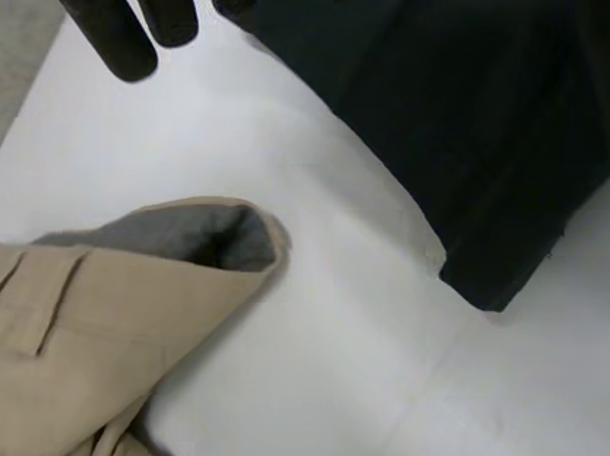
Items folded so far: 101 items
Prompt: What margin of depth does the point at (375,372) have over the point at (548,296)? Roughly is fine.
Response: 3 cm.

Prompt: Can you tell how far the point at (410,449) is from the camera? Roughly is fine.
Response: 20 cm.

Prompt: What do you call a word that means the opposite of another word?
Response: An antonym

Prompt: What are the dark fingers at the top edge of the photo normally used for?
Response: They are normally used for gripping and picking things up.

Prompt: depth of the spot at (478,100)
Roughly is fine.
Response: 21 cm.

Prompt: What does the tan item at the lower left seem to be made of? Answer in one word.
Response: Fabric

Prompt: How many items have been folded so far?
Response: 101 items

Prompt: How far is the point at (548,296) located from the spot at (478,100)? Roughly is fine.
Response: 8 cm.

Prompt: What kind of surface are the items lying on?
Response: A smooth white surface

